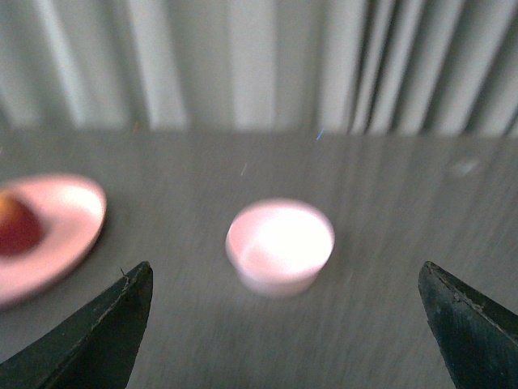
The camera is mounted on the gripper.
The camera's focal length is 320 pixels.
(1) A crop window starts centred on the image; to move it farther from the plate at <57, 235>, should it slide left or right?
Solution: Right.
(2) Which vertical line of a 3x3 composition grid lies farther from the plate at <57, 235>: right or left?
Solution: Right.
